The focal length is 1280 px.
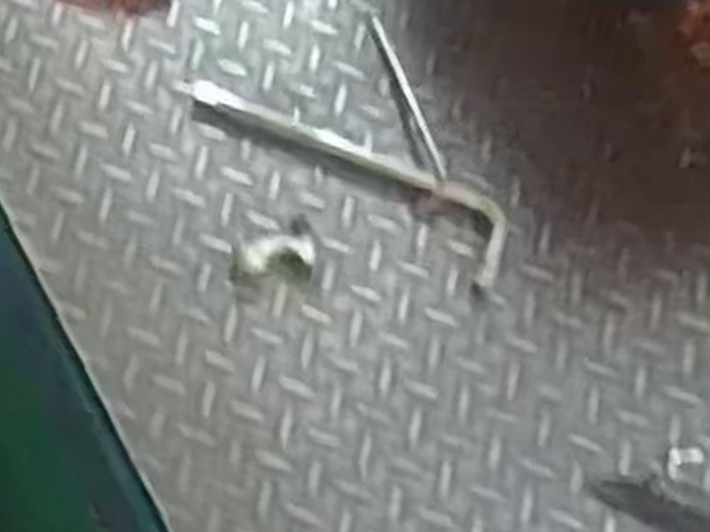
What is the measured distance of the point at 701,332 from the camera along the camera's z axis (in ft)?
3.100

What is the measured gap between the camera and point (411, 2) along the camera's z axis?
1019 mm

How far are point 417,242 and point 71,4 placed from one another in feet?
1.025

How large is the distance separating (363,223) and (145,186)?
0.157 meters

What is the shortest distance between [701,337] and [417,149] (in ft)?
0.763

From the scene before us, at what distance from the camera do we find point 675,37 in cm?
100.1

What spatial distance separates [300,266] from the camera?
0.898 m

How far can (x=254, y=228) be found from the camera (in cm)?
91.3

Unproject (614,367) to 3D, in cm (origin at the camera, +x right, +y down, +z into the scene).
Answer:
(17.2, 7.2, 92.4)

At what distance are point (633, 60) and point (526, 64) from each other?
2.91 inches

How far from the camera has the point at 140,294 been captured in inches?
34.89

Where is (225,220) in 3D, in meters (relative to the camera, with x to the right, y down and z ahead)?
(-0.093, -0.032, 0.917)

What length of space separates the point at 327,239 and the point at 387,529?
0.688ft

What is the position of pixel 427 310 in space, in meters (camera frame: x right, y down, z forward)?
(0.047, 0.032, 0.917)

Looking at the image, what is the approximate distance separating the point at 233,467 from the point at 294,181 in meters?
0.217

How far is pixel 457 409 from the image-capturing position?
892mm

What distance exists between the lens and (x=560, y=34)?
1.023m

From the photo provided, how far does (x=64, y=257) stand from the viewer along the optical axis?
2.907 ft
